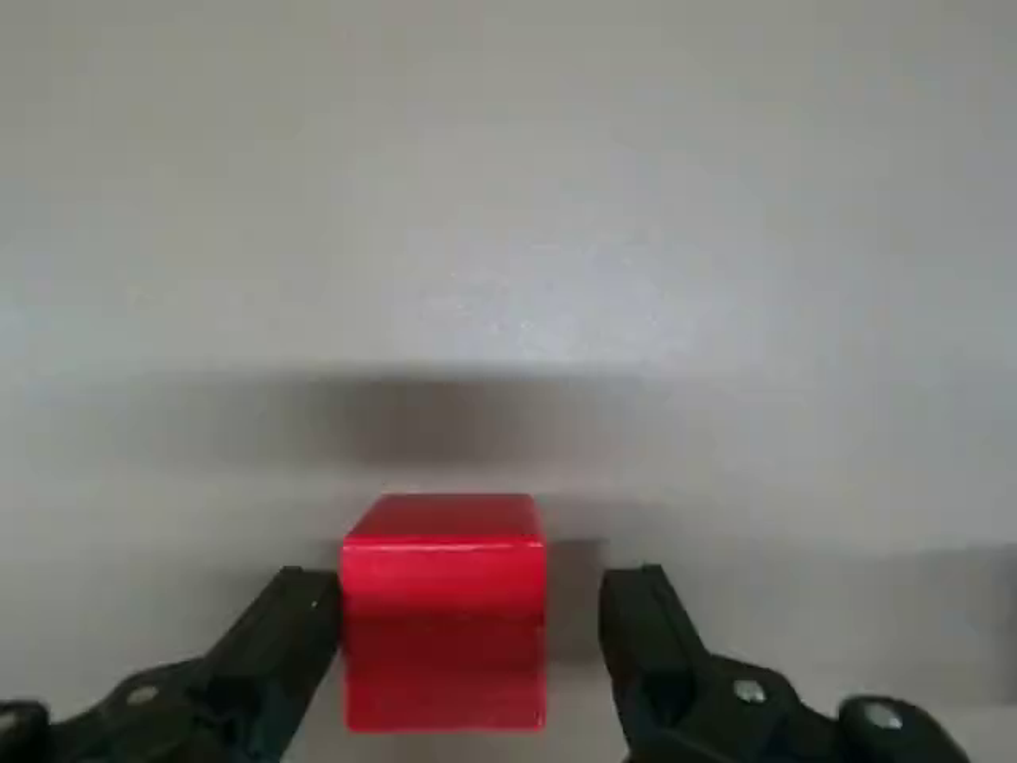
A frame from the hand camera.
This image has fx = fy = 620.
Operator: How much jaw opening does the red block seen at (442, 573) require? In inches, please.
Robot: ~1.8 inches
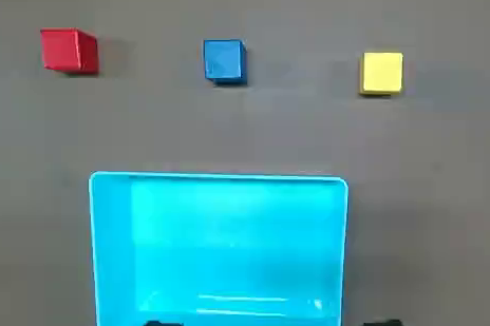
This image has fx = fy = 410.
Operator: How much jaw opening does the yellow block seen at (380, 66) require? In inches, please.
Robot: ~2.1 inches
